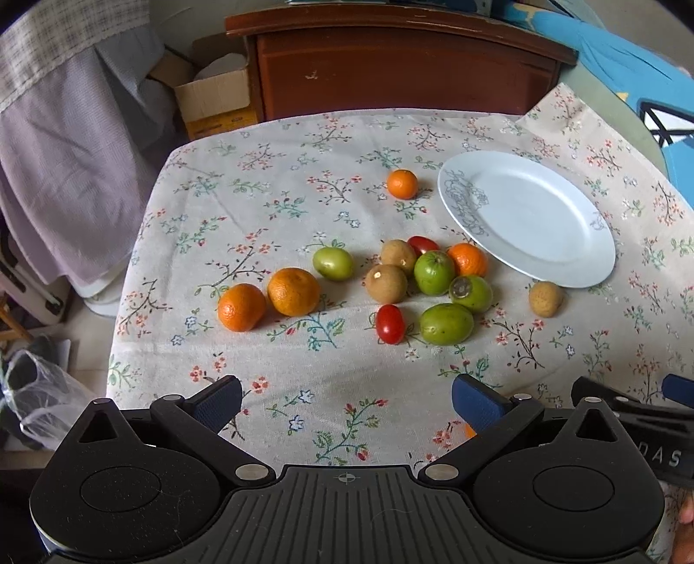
**Question:** Less than 100 cm from the camera: is that where point x=233, y=119 is?
**Answer:** yes

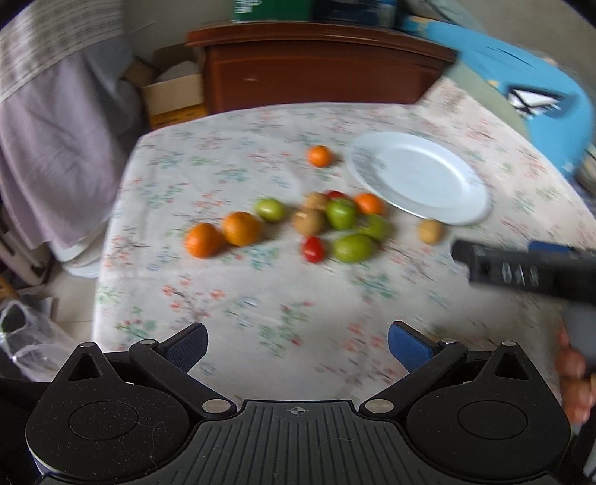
**Question:** Less than 60 cm from the camera: is that where point x=389, y=177 is?
**Answer:** yes

